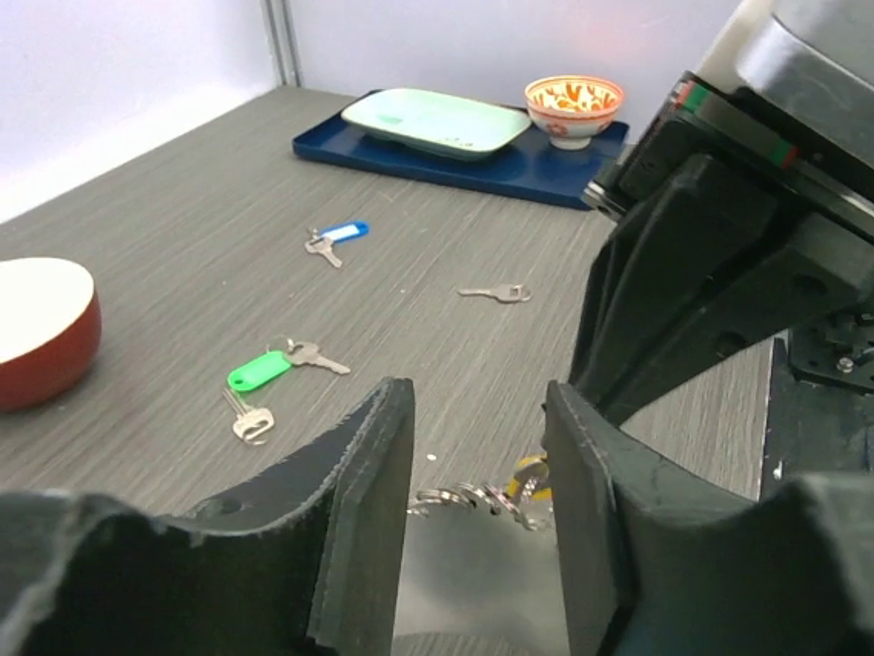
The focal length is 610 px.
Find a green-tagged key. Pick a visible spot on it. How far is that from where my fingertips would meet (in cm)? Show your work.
Where the fingertips would meet: pixel (479, 393), depth ≈ 14.9 cm
Green-tagged key: pixel (268, 366), depth ≈ 42.3 cm
Ahead = object depth - fingertip depth = 42.3 - 14.9 = 27.4 cm
Right of the fingertips ≈ -15.5 cm
Down from the fingertips ≈ 1.5 cm
Total distance = sqrt(ahead^2 + right^2 + down^2) = sqrt(27.4^2 + (-15.5)^2 + 1.5^2) = 31.5 cm
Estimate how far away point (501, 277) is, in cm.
51.6
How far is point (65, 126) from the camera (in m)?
0.636
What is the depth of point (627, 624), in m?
0.067
